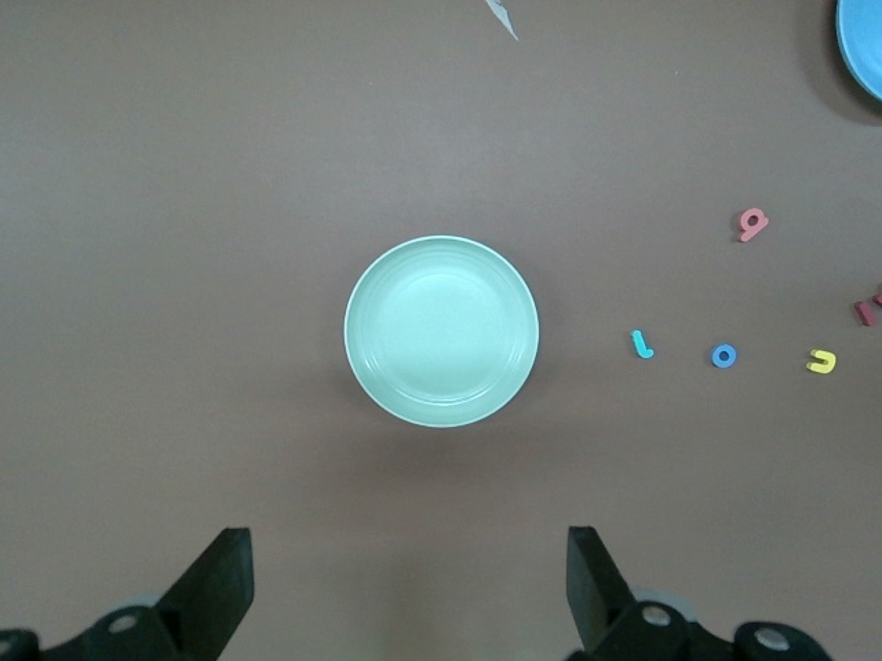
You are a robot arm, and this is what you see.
**Question:** How much should the hand move in the plane normal to the approach direction to point right at the green plate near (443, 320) in centimeters? Positive means right and up.
**Answer:** +0.7, +4.4

**Question:** How much more must the gripper move forward for its fingers to be level with the green plate in centimeters?
**Answer:** 40.4

